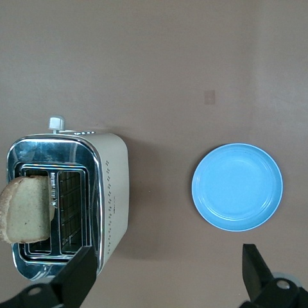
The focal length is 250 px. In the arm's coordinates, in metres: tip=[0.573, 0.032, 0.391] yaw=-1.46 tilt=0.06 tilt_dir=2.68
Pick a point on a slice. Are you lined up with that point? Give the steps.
Slice: at (24, 209)
Going straight down, the gripper lands at: (187, 158)
Offset right in the image ≈ -0.236 m
Offset up in the image ≈ -0.038 m
Image right, in the arm's axes = (cos(yaw), sin(yaw)) = (cos(-1.46), sin(-1.46)) = (0.111, -0.994)
Image up, in the arm's axes = (-sin(yaw), cos(yaw)) = (0.994, 0.111)
Move = offset right × image right + offset up × image up = -0.236 × (0.111, -0.994) + (-0.038) × (0.994, 0.111) = (-0.064, 0.230) m
New position = tip + move = (0.573, 0.032) + (-0.064, 0.230) = (0.509, 0.262) m
Length of the move = √((-0.064)² + 0.230²) = 0.239 m
Lined up (within 0.02 m)? 0.239 ≥ 0.02, so no
